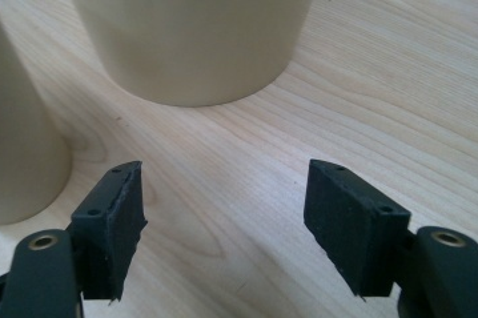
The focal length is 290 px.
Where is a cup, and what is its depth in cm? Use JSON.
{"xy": [192, 52], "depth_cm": 13.4}
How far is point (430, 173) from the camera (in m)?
0.142
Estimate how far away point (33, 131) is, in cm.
11.3
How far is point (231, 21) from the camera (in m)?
0.123
